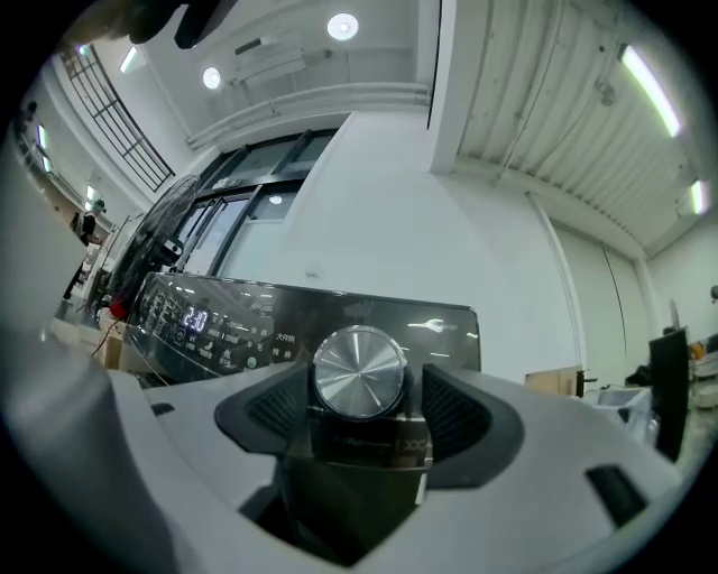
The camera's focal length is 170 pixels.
Locate the dial and estimate the distance from the camera (centimetres). (Use 'skip' if it's out of view.)
=> (359, 372), 10cm
Check if the spot at (383, 271) is closer to camera than the spot at (241, 188). Return a boolean.
=> true
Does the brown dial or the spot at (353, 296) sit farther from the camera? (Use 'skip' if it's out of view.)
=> skip
Estimate the real-world distance between the spot at (320, 343) and the spot at (411, 257). Use centimetres. A rough figure will do.
=> 102cm
